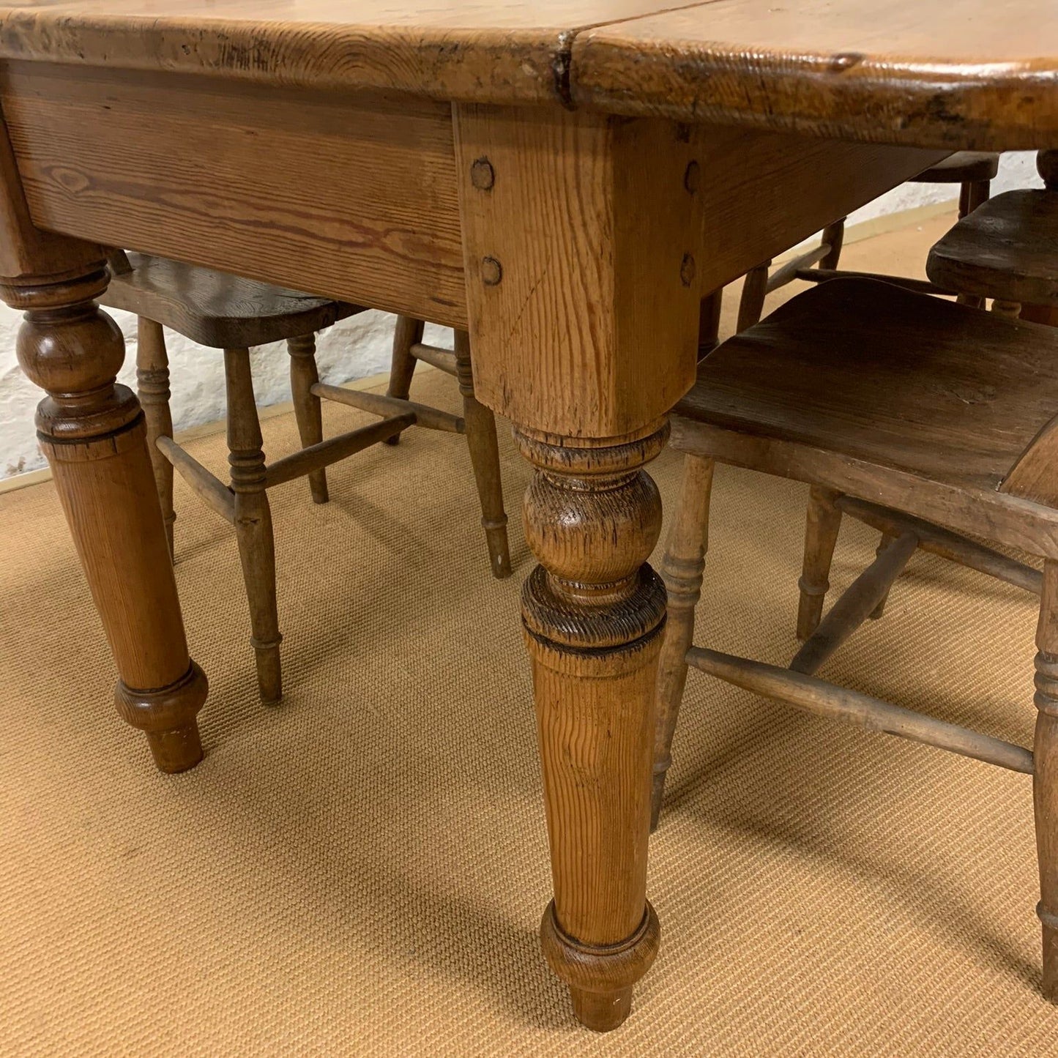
the chair seat at column 217, row 304 z-depth (centimeters) = 175
camera distance difference the wooden chair at column 251, row 473 vs the turned table leg at column 594, row 709 (centimeters) = 54
the turned chair leg at column 679, row 611 camera distance (centimeters) = 159
closer: the chair leg foot at column 269, row 672 or the point at column 289, row 515 = chair leg foot at column 269, row 672
